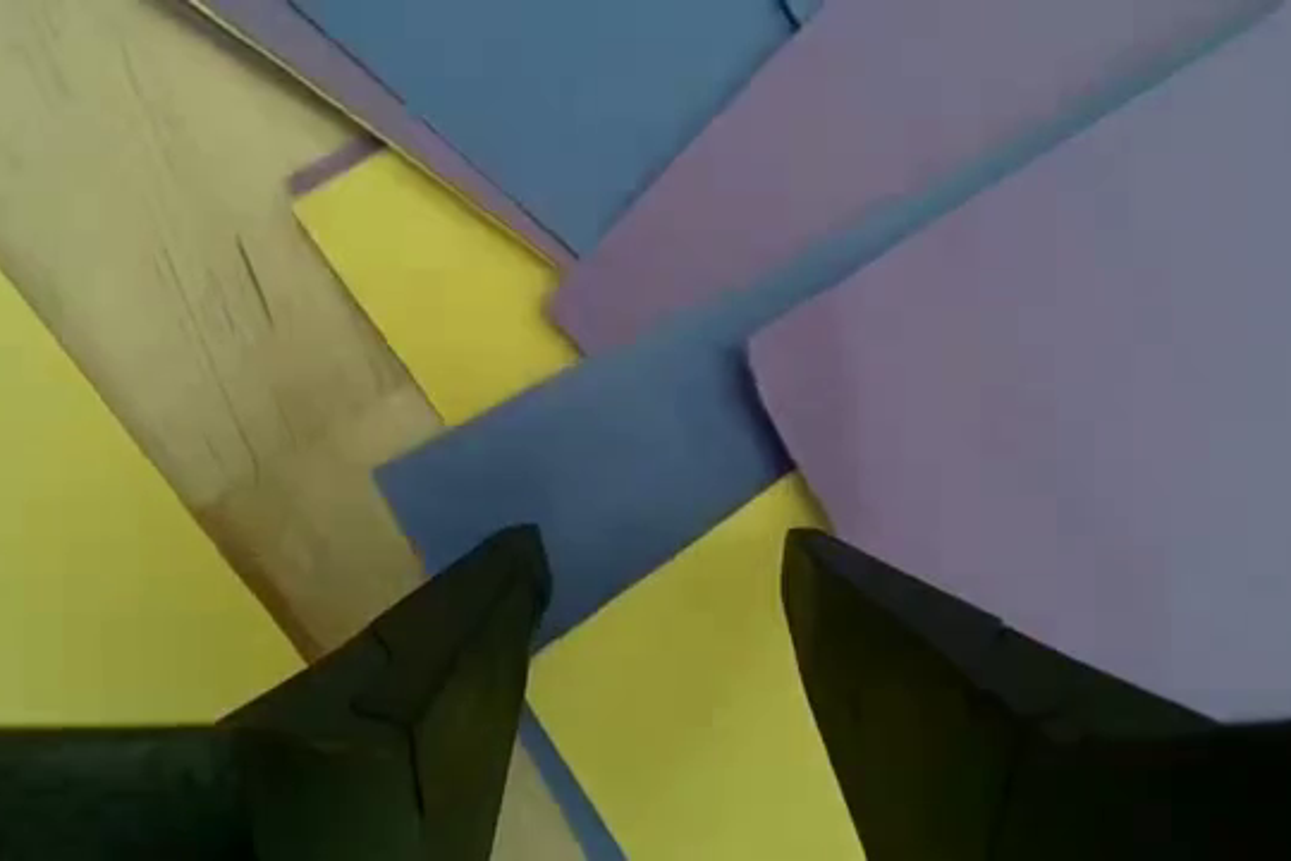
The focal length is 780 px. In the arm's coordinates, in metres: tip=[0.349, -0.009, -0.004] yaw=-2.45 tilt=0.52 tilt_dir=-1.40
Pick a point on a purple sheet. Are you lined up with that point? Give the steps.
Purple sheet: pixel (1062, 393)
Where the gripper would land: (652, 562)
Gap right in the picture: about 0.071 m
Gap up in the picture: about 0.027 m
Picture right, in the arm's axes = (cos(yaw), sin(yaw)) = (cos(-2.45), sin(-2.45)) = (-0.770, -0.638)
Picture up, in the arm's axes = (-sin(yaw), cos(yaw)) = (0.638, -0.770)
Move = gap right * picture right + gap up * picture up = 0.071 * (-0.770, -0.638) + 0.027 * (0.638, -0.770) = (-0.037, -0.066) m
Target = tip + move = (0.349, -0.009) + (-0.037, -0.066) = (0.312, -0.075) m
Length of the move = sqrt((-0.037)^2 + (-0.066)^2) = 0.076 m
Lined up (within 0.02 m)? 0.076 >= 0.02, so no
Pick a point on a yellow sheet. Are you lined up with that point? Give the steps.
Yellow sheet: pixel (41, 601)
Where the gripper would land: (652, 562)
Gap right in the picture: about -0.078 m
Gap up in the picture: about -0.003 m
Picture right, in the arm's axes = (cos(yaw), sin(yaw)) = (cos(-2.45), sin(-2.45)) = (-0.770, -0.638)
Picture up, in the arm's axes = (-sin(yaw), cos(yaw)) = (0.638, -0.770)
Move = gap right * picture right + gap up * picture up = -0.078 * (-0.770, -0.638) + (-0.003) * (0.638, -0.770) = (0.058, 0.052) m
Target = tip + move = (0.349, -0.009) + (0.058, 0.052) = (0.407, 0.043) m
Length of the move = sqrt(0.058^2 + 0.052^2) = 0.078 m
Lined up (within 0.02 m)? 0.078 >= 0.02, so no
